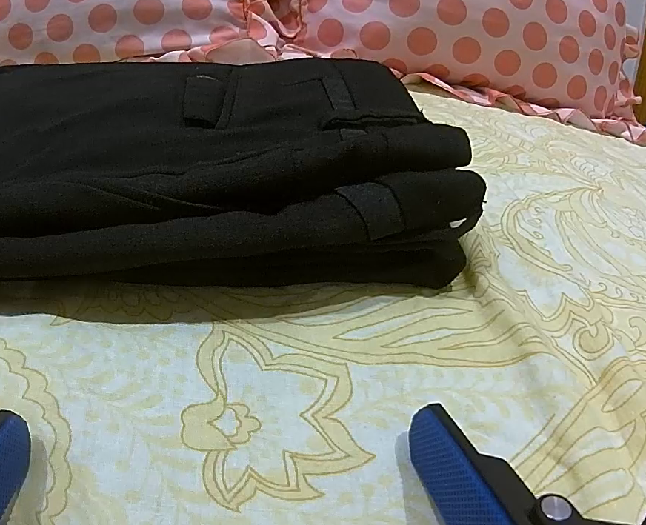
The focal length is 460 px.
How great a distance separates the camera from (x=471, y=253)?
7.39 inches

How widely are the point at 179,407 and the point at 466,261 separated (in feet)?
0.38

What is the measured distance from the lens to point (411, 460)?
4.35 inches

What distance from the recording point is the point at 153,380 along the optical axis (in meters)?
0.12

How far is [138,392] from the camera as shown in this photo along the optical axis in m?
0.12

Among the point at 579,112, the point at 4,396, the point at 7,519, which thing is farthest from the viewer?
the point at 579,112

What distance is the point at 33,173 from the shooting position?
164 mm

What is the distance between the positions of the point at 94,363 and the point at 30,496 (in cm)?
4.6

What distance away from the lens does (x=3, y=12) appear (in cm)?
31.9

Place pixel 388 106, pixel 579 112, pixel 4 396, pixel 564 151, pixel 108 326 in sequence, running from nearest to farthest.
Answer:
pixel 4 396
pixel 108 326
pixel 388 106
pixel 564 151
pixel 579 112

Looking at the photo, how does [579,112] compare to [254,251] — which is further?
[579,112]

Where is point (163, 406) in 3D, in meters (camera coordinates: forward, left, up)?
(0.114, 0.042, -0.039)

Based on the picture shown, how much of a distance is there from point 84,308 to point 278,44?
344 millimetres

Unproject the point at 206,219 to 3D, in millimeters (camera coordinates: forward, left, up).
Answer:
(136, 35, 13)

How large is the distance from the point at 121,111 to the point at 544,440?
0.725 feet

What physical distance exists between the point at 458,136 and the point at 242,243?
0.305ft

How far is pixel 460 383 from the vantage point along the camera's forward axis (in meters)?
0.14

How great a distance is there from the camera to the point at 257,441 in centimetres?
11.1

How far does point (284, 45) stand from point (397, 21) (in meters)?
0.11

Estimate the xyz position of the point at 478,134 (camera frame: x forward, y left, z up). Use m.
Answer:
(0.321, -0.120, 0.095)

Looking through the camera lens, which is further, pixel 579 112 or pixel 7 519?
pixel 579 112

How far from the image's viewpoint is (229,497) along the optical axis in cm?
9.7

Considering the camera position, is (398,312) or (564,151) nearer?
(398,312)
